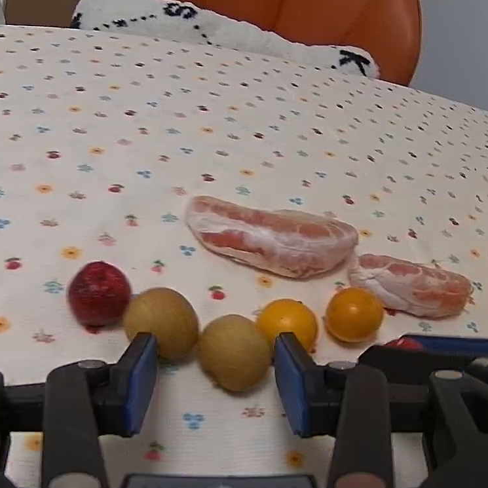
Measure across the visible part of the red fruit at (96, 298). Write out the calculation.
Actual size: about 2.5 cm
Edge pixels: (83, 326), (113, 266)
Size in the image = sqrt((113 - 83)^2 + (326 - 266)^2) = 67 px
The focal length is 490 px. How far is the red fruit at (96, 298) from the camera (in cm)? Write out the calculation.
Distance = focal length * actual size / size in the image = 490 * 2.5 / 67 = 18.3 cm
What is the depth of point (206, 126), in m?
0.324
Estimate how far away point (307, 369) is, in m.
0.117
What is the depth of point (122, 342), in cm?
17.9
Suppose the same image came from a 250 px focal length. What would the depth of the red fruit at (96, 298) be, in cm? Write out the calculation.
Distance = focal length * actual size / size in the image = 250 * 2.5 / 67 = 9.3 cm
